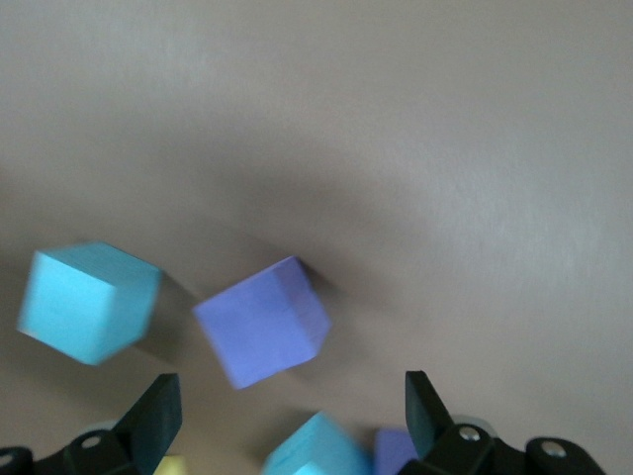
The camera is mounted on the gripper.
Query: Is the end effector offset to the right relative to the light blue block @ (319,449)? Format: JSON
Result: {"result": false}
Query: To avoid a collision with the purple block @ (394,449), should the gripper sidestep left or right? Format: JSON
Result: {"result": "left"}
